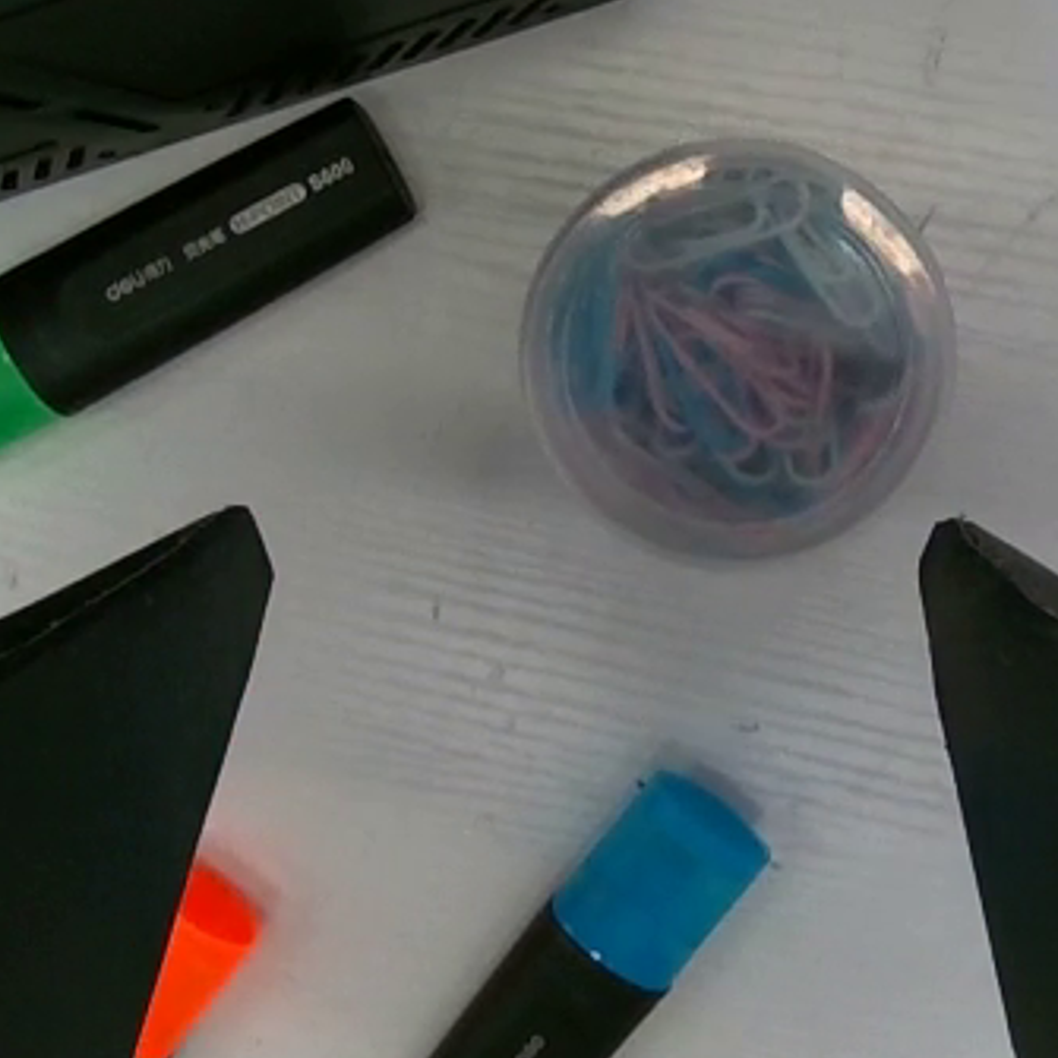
Prompt: Which side of the frame, left or right, is free of the orange cap at (216,930)?
Response: right

Prompt: Suppose two copies of the orange cap at (216,930) slid sideways at the same speed in opposite directions. Which way, left or right, is the one that exits the photo last going?
Response: right

